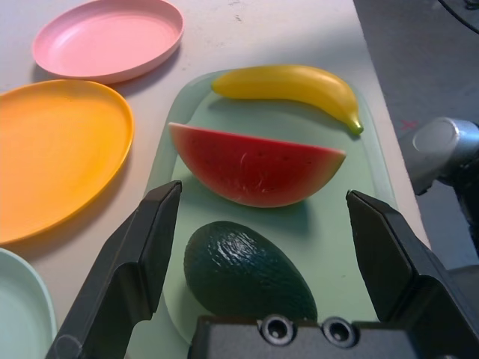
Treating the image as a 2D array with row 0 at the bottom, is the avocado in a higher-numbered row than the watermelon wedge?
no
Would the avocado need a longer hook than the banana to pull it in to the camera?
no
Scanning the photo from top to bottom, which of the banana or the avocado would you reach last?
the avocado
